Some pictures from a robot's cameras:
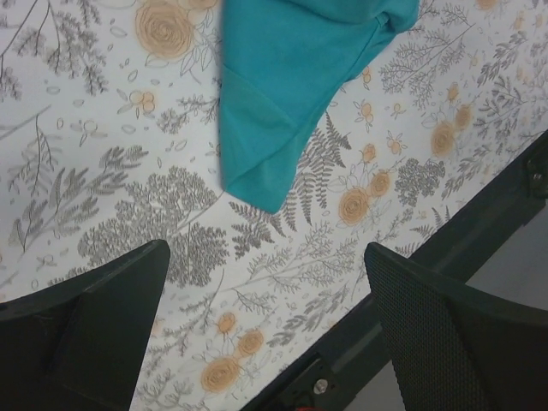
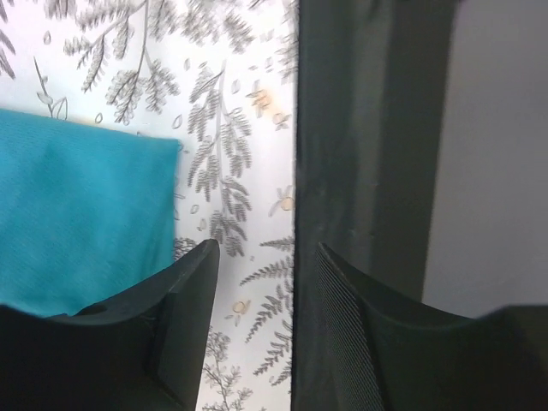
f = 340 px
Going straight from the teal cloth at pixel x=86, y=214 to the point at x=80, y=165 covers 18mm.
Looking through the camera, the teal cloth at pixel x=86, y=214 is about 125mm away.
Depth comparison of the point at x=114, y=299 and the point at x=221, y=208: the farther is the point at x=221, y=208.
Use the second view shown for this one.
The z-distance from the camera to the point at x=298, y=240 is 221mm.
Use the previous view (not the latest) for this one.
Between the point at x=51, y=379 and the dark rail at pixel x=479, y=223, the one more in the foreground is the point at x=51, y=379.
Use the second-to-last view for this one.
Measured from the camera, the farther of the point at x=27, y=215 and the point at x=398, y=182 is the point at x=398, y=182.
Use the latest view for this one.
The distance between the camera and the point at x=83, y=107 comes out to 156mm.
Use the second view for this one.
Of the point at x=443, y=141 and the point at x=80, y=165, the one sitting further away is the point at x=443, y=141.
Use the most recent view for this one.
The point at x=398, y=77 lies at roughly 222mm from the camera.
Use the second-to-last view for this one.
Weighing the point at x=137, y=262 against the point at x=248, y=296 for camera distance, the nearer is the point at x=137, y=262.
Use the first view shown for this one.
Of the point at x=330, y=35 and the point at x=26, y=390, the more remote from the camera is the point at x=330, y=35.
